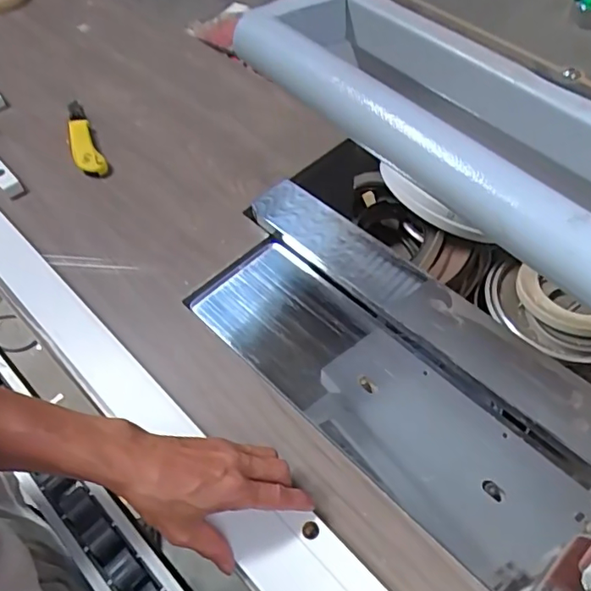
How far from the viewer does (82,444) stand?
41.3 cm

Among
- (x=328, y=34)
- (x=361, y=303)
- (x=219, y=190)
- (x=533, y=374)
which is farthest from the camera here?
(x=219, y=190)

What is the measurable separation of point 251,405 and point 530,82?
15.12 inches

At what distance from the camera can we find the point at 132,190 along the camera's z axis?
0.742m

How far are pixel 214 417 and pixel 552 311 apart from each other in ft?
2.793

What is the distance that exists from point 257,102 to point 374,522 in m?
0.600

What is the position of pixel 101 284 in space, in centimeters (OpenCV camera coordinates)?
(-22.4, -1.2, 64.5)

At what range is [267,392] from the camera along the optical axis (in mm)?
565

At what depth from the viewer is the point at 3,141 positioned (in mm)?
790

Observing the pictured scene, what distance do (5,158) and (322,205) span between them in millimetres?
450

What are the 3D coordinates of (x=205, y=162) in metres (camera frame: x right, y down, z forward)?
(-0.126, -0.187, 0.782)

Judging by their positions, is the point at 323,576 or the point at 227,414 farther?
the point at 227,414

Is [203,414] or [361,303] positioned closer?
[203,414]

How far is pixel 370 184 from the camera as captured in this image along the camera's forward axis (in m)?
1.247

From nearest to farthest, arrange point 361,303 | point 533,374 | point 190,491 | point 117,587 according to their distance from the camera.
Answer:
point 190,491, point 117,587, point 533,374, point 361,303

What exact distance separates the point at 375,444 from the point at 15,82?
0.802 metres

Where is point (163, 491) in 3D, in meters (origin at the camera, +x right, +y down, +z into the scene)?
(-0.098, 0.145, 0.414)

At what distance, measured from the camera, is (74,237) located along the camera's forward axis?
68.2 cm

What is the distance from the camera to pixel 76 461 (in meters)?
0.410

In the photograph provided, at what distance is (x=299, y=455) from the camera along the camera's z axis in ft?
1.722

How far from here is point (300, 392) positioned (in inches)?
22.17

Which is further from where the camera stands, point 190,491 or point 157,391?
point 157,391

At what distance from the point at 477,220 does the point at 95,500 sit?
438 mm
